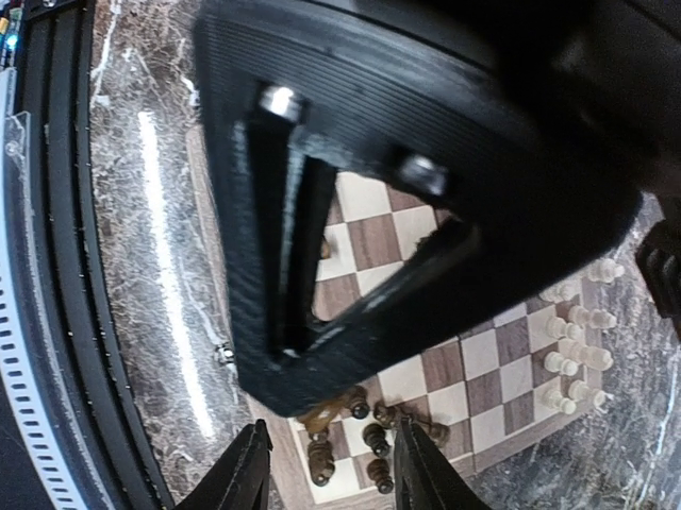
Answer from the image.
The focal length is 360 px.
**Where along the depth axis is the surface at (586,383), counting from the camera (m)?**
About 0.249 m

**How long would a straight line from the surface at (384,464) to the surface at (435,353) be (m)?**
About 0.085 m

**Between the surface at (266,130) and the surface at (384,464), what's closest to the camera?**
The surface at (266,130)

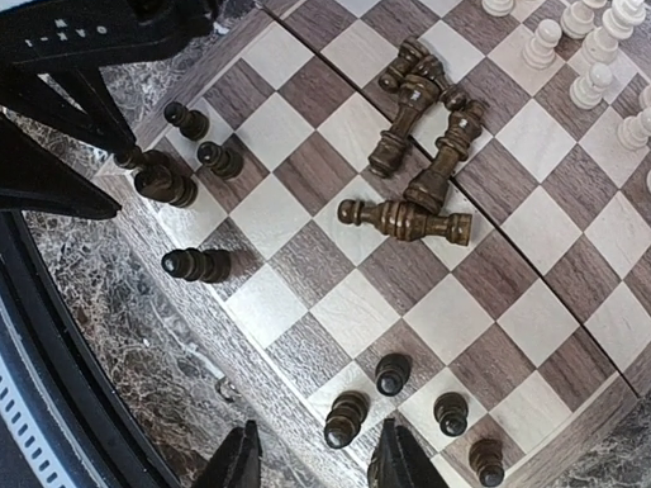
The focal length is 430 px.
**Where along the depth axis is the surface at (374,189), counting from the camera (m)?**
About 0.197 m

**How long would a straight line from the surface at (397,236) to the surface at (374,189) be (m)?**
About 0.028 m

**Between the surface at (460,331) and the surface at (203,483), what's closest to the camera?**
The surface at (203,483)

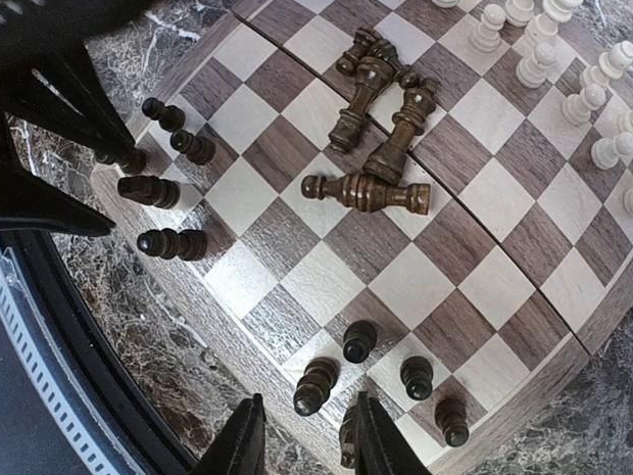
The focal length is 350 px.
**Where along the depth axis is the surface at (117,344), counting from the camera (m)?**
About 0.218 m

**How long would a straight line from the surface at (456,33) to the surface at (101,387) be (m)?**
About 0.339 m

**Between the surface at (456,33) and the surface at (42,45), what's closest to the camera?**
The surface at (42,45)

